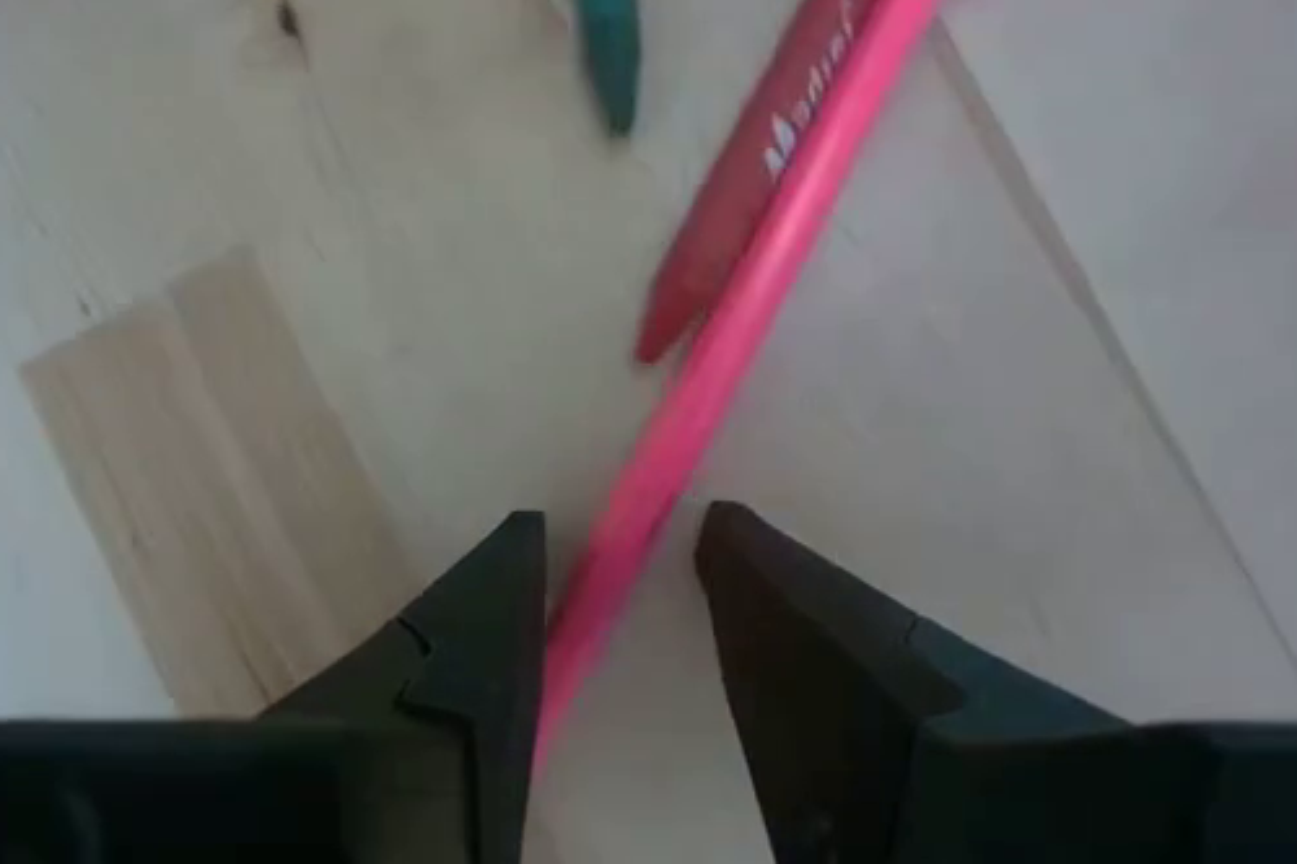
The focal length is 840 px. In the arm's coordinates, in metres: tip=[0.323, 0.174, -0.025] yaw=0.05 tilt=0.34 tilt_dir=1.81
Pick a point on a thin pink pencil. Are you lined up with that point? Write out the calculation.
Thin pink pencil: at (683, 424)
Spot straight below the gripper: (631, 547)
Offset right in the picture ~ 0.006 m
Offset up in the picture ~ 0.017 m
Picture right, in the arm's axes = (cos(yaw), sin(yaw)) = (cos(0.05), sin(0.05)) = (0.999, 0.050)
Picture up, in the arm's axes = (-sin(yaw), cos(yaw)) = (-0.050, 0.999)
Move = offset right * picture right + offset up * picture up = 0.006 * (0.999, 0.050) + 0.017 * (-0.050, 0.999) = (0.005, 0.017) m
Target = tip + move = (0.323, 0.174) + (0.005, 0.017) = (0.328, 0.191) m
Distance to move = sqrt(0.005**2 + 0.017**2) = 0.018 m
Lined up (within 0.02 m)? 0.018 < 0.02, so yes
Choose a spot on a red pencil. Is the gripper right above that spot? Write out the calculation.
Red pencil: at (740, 185)
Spot straight below the gripper: (631, 547)
Offset right in the picture ~ 0.012 m
Offset up in the picture ~ 0.043 m
Picture right, in the arm's axes = (cos(yaw), sin(yaw)) = (cos(0.05), sin(0.05)) = (0.999, 0.050)
Picture up, in the arm's axes = (-sin(yaw), cos(yaw)) = (-0.050, 0.999)
Move = offset right * picture right + offset up * picture up = 0.012 * (0.999, 0.050) + 0.043 * (-0.050, 0.999) = (0.010, 0.044) m
Target = tip + move = (0.323, 0.174) + (0.010, 0.044) = (0.333, 0.218) m
Distance to move = sqrt(0.010**2 + 0.044**2) = 0.045 m
Lined up (within 0.02 m)? 0.045 >= 0.02, so no
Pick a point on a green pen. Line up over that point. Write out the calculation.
Green pen: at (613, 35)
Spot straight below the gripper: (631, 547)
Offset right in the picture ~ -0.002 m
Offset up in the picture ~ 0.061 m
Picture right, in the arm's axes = (cos(yaw), sin(yaw)) = (cos(0.05), sin(0.05)) = (0.999, 0.050)
Picture up, in the arm's axes = (-sin(yaw), cos(yaw)) = (-0.050, 0.999)
Move = offset right * picture right + offset up * picture up = -0.002 * (0.999, 0.050) + 0.061 * (-0.050, 0.999) = (-0.005, 0.061) m
Target = tip + move = (0.323, 0.174) + (-0.005, 0.061) = (0.318, 0.235) m
Distance to move = sqrt((-0.005)**2 + 0.061**2) = 0.061 m
Lined up already (within 0.02 m)? 0.061 >= 0.02, so no
